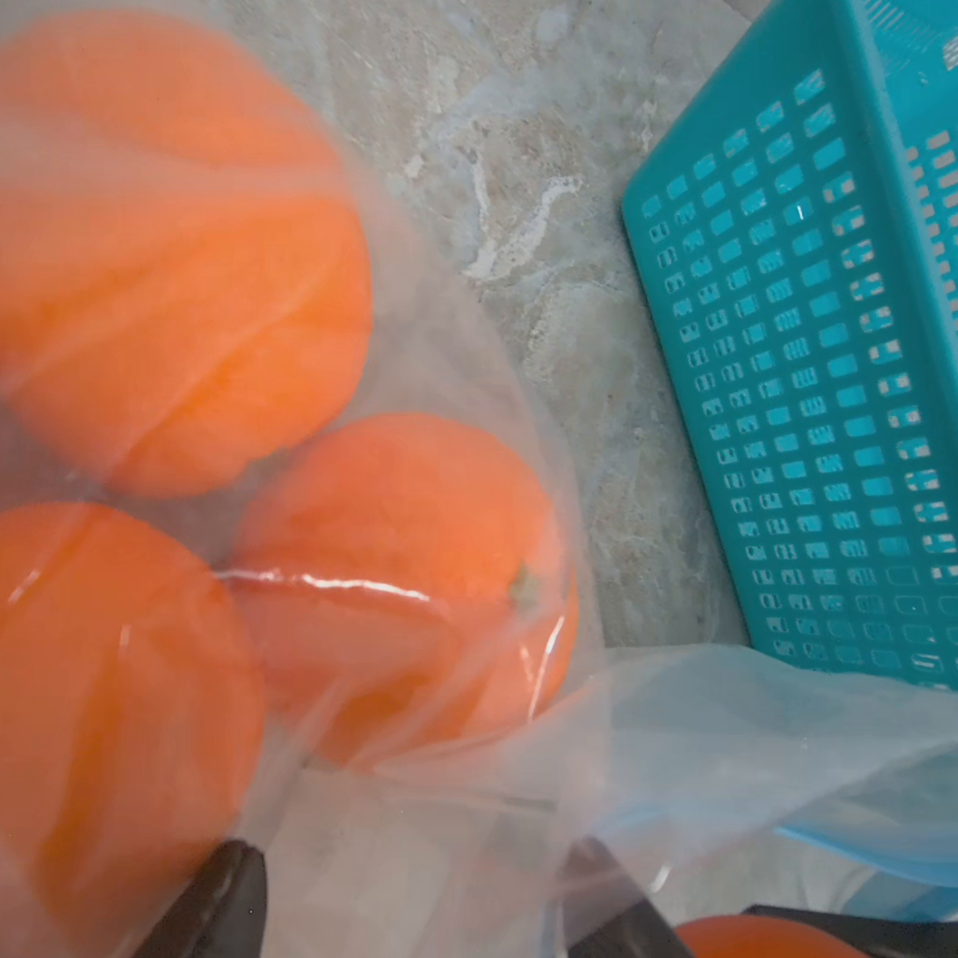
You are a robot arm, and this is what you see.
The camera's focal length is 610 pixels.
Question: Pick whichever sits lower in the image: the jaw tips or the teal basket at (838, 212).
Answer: The jaw tips.

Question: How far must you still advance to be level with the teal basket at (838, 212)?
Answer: About 6.1 inches.

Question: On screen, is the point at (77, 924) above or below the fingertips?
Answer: Below.

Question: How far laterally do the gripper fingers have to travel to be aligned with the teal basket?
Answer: Right by 5.4 inches.

